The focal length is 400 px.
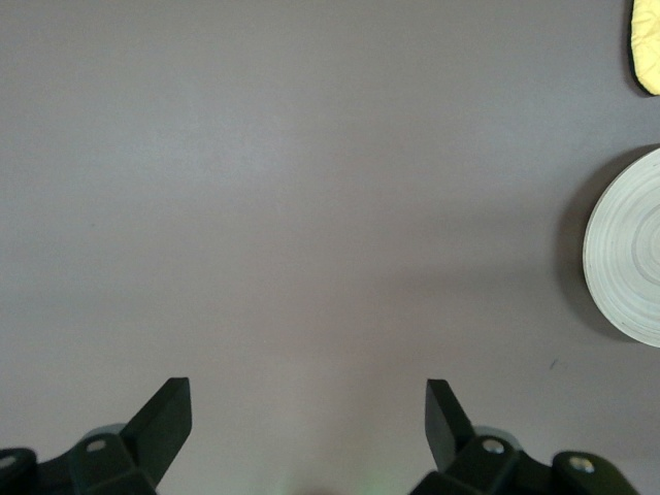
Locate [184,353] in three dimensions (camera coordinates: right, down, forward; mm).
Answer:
(-241, 164, 644)

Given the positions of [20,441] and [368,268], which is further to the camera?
[20,441]

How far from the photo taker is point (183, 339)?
64.0 centimetres

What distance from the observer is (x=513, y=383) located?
0.639 meters

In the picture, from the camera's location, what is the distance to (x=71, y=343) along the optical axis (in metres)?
0.647

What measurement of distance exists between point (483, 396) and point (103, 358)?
62.2cm

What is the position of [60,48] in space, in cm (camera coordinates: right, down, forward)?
(-38.9, -28.9, 56.5)

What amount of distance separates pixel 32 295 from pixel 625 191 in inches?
35.64

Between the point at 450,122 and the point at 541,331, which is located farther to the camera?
the point at 541,331

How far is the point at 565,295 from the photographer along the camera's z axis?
0.612m

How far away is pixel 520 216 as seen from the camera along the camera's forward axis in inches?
23.29

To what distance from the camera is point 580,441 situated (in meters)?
0.655

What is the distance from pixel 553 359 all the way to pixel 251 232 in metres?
0.515

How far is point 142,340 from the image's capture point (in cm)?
64.2

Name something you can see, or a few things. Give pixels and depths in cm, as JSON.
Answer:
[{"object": "plate", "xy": [629, 259], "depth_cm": 58.1}]

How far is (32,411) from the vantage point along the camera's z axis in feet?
2.203

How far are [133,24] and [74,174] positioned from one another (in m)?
0.235
